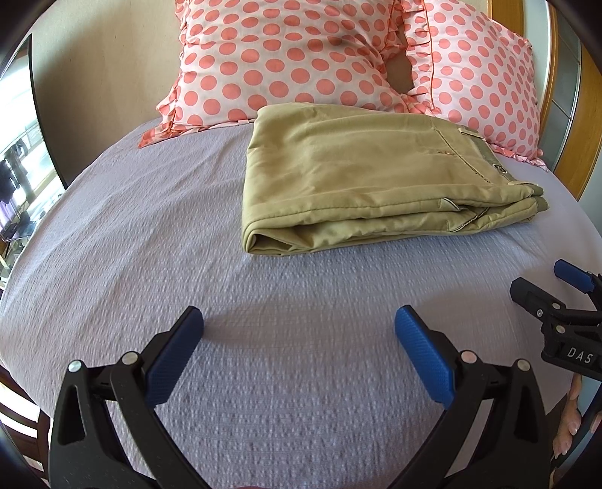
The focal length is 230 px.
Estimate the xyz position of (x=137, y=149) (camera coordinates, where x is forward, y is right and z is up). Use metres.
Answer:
(0.289, -0.272, 0.161)

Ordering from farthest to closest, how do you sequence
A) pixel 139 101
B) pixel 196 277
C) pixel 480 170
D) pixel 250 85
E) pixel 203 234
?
1. pixel 139 101
2. pixel 250 85
3. pixel 480 170
4. pixel 203 234
5. pixel 196 277

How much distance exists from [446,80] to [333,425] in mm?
536

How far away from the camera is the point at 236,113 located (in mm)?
306

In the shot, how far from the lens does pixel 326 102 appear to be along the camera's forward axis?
31.5 cm

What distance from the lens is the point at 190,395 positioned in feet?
0.28

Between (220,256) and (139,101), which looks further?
(139,101)

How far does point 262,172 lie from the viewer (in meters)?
0.17

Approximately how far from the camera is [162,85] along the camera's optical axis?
404mm

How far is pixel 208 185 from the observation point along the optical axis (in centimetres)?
19.5

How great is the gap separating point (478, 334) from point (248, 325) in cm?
13.7

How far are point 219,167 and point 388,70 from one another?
1.523ft

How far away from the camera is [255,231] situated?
0.12 metres

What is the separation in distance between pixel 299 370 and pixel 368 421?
0.04 metres

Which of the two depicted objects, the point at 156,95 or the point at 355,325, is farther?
the point at 156,95

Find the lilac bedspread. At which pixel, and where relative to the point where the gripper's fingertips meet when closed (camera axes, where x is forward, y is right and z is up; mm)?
[151, 233], offset (27, -120, 44)

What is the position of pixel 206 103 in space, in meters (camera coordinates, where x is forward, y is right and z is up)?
(0.291, -0.148, 0.224)

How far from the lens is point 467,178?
0.592ft
